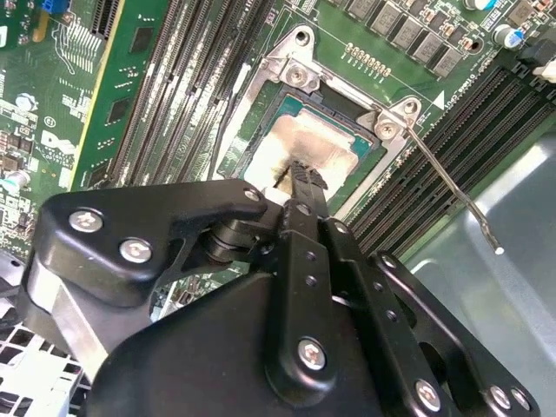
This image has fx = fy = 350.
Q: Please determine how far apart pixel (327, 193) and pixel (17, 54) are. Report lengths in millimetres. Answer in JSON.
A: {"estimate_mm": 145}
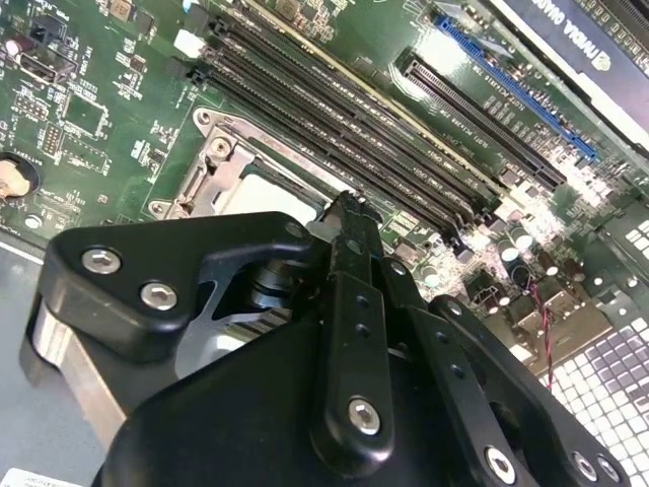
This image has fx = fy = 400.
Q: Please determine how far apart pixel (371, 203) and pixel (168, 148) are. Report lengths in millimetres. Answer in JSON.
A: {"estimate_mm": 99}
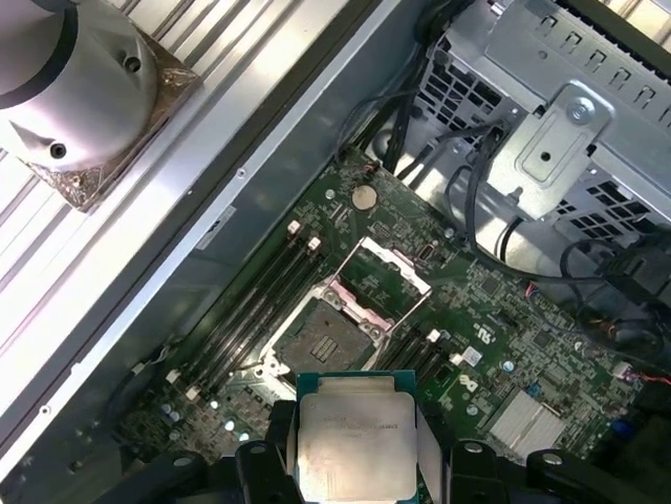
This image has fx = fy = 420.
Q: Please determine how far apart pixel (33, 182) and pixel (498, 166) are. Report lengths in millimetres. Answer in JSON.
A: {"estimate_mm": 386}
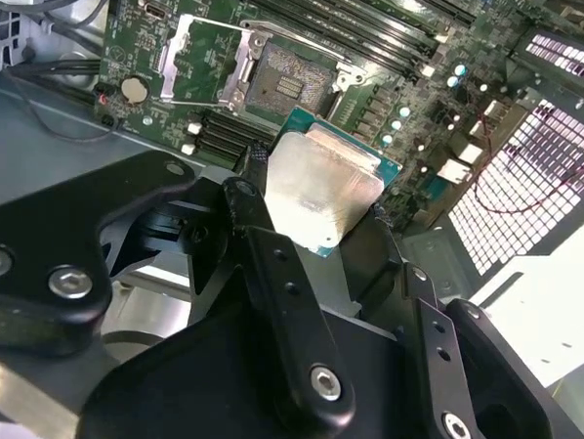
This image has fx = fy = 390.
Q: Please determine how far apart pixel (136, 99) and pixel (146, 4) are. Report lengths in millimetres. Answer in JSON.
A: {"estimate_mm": 74}
